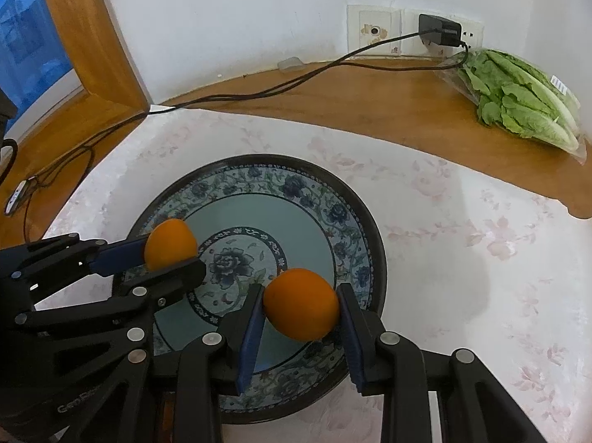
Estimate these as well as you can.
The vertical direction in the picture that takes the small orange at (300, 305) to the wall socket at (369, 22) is up.
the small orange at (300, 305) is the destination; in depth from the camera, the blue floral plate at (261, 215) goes closer
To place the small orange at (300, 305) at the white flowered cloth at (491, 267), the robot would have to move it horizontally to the right in the image.
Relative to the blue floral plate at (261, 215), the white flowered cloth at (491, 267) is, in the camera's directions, 15.4 cm right, 3.5 cm down and 3.8 cm back.
